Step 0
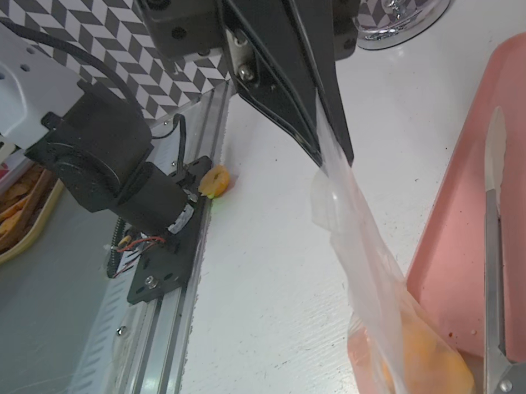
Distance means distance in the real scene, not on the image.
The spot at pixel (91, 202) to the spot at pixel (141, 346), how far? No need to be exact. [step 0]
143 mm

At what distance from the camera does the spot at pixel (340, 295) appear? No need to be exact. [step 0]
286 mm

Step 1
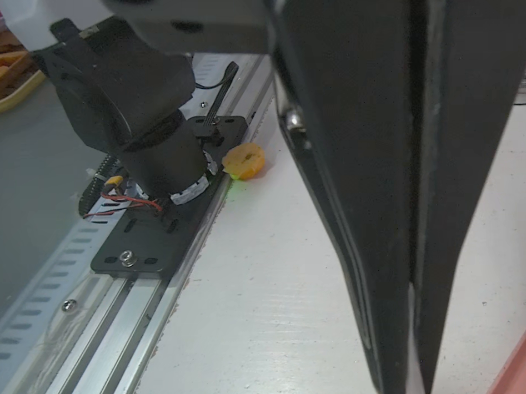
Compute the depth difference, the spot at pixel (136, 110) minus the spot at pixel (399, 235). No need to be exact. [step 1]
252 mm

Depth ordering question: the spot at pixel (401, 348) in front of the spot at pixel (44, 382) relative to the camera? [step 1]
Yes

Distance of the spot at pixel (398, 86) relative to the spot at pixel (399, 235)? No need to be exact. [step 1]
26 mm

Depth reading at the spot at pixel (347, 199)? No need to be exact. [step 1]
67 mm

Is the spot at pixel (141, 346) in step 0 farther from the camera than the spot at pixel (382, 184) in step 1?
Yes

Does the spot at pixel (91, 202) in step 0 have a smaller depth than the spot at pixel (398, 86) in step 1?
No

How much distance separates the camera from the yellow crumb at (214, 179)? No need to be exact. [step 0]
492 mm

